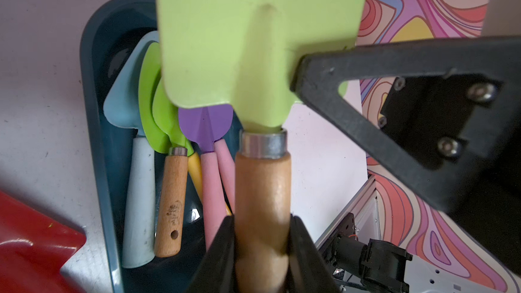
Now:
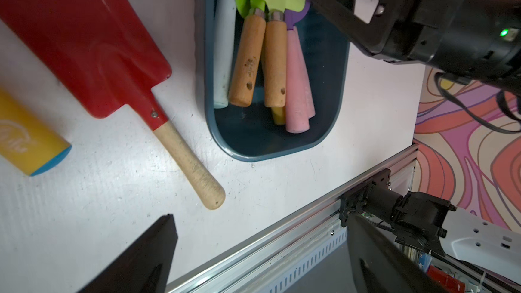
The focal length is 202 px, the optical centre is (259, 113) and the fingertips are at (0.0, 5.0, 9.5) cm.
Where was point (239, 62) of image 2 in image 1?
[161, 211]
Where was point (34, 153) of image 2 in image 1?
out of view
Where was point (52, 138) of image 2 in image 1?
out of view
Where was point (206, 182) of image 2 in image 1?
out of view
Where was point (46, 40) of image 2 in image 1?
out of view
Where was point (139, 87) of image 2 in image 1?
[43, 274]
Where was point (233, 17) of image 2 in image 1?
[150, 164]
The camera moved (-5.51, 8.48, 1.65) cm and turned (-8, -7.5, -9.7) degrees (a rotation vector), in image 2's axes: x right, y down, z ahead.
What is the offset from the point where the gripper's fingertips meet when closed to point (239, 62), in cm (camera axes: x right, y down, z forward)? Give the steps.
Match in image 1: (161, 211)
Lens distortion: small, but non-square pixels can throw off triangulation
Depth ≈ 18.4 cm
Right of the camera ≈ -1.8 cm
Down from the camera ≈ -4.4 cm
From the fingertips = (right, down, depth) − fingertips = (-1.8, -4.4, 18.4) − (0.0, 5.0, 9.5) = (-1.8, -9.4, 8.9) cm
Between the fingers? no
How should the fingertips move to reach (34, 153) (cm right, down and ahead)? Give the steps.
Match in image 1: out of view, so can't triangulate
Depth ≈ 12.0 cm
Right of the camera ≈ -13.4 cm
Down from the camera ≈ 2.2 cm
From the fingertips = (right, down, depth) − fingertips = (-13.4, 2.2, 12.0) − (0.0, 5.0, 9.5) = (-13.4, -2.8, 2.5) cm
Between the fingers? no
